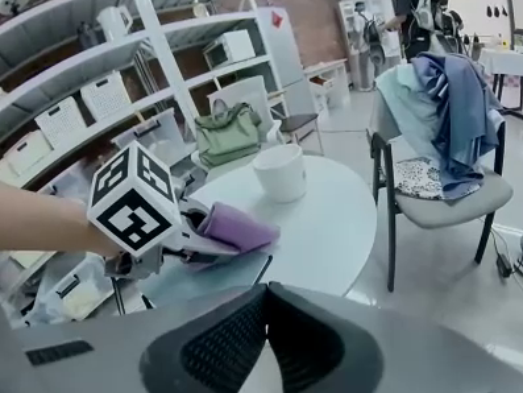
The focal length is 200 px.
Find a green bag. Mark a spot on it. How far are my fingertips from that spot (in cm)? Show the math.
Where the fingertips would meet: at (258, 279), depth: about 10.7 cm
Green bag: at (228, 136), depth: about 131.2 cm
Ahead = object depth - fingertip depth = 131.2 - 10.7 = 120.5 cm
Right of the fingertips: about -27.8 cm
Down from the fingertips: about -39.1 cm
Total distance = sqrt(ahead^2 + right^2 + down^2) = sqrt(120.5^2 + (-27.8)^2 + (-39.1)^2) = 129.7 cm
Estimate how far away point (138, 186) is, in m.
0.149
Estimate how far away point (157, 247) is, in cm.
18.5
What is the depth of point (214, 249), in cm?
23.8
